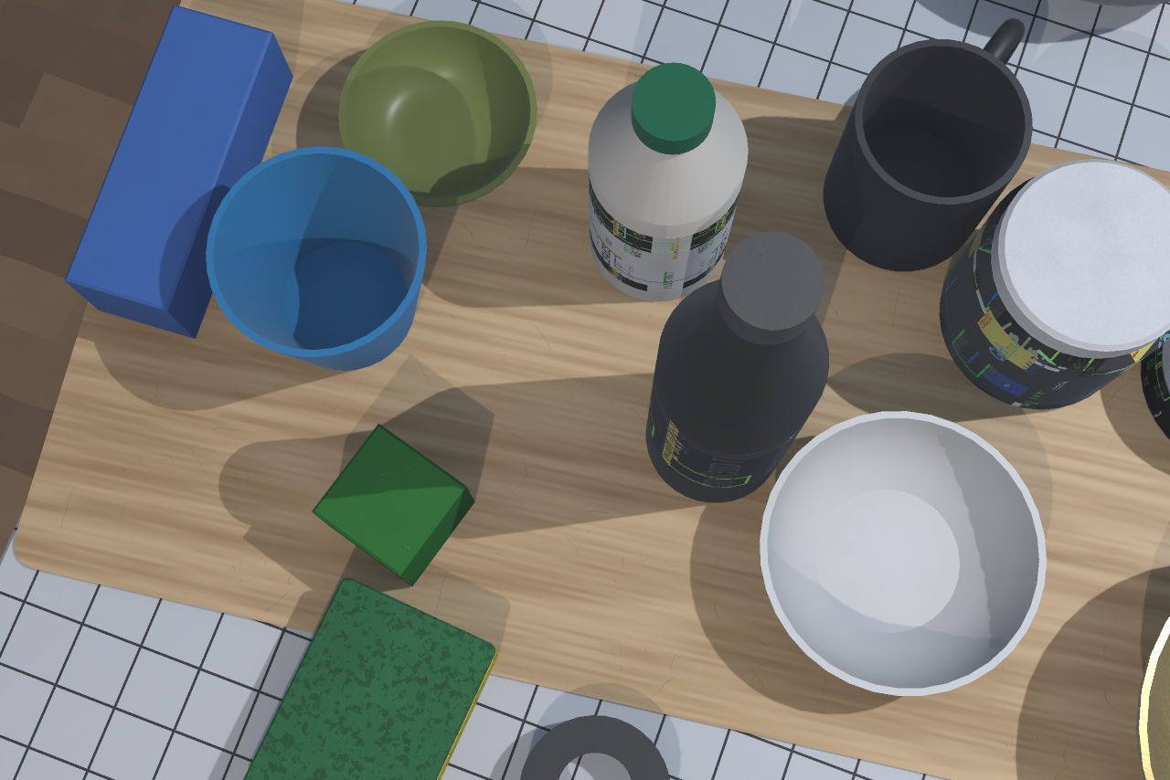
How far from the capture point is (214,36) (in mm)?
662

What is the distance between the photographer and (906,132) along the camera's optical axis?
696mm

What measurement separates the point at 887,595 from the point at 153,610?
12.34 inches

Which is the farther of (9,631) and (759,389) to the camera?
(9,631)

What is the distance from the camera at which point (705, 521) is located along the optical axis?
661 millimetres

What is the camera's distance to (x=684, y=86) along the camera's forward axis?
0.55 m

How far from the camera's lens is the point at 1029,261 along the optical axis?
1.920 feet

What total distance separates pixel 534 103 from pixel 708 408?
21.6 centimetres

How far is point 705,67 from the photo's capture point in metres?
0.71

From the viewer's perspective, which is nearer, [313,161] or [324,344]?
[313,161]

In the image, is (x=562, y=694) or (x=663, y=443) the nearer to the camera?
(x=663, y=443)

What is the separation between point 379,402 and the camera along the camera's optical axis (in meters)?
0.67

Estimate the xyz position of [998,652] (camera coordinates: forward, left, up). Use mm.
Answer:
(611, -165, -105)

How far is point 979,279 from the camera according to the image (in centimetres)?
60.5

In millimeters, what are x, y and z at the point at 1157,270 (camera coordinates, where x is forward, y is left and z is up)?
(584, -219, 46)

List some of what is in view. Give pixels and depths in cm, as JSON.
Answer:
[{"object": "cube", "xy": [395, 504], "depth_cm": 61.8}, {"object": "block", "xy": [179, 169], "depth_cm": 64.8}]

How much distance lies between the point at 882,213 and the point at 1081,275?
8.6cm

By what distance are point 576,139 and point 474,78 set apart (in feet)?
0.18
